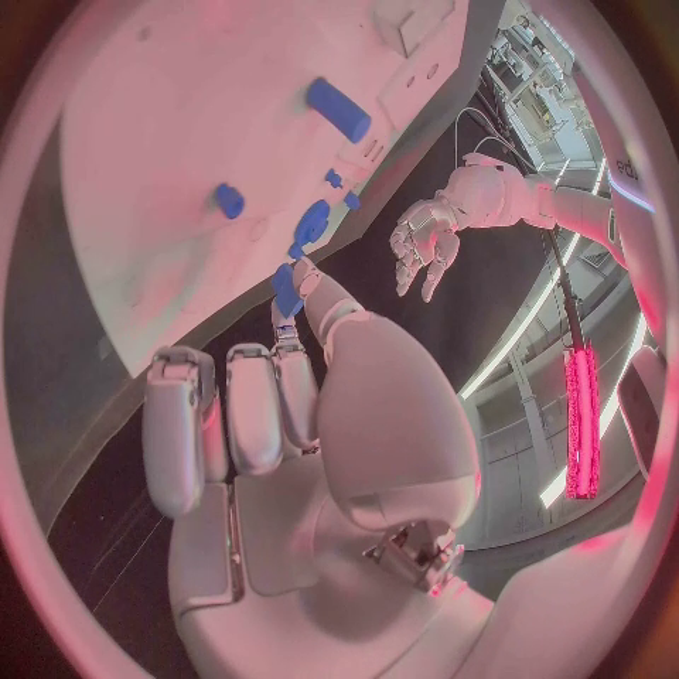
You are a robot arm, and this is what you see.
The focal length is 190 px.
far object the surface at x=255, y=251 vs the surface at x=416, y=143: the surface at x=416, y=143
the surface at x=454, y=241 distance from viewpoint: 24 centimetres
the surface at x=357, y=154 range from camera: 19 centimetres
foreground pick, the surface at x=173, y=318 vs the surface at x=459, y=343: the surface at x=173, y=318
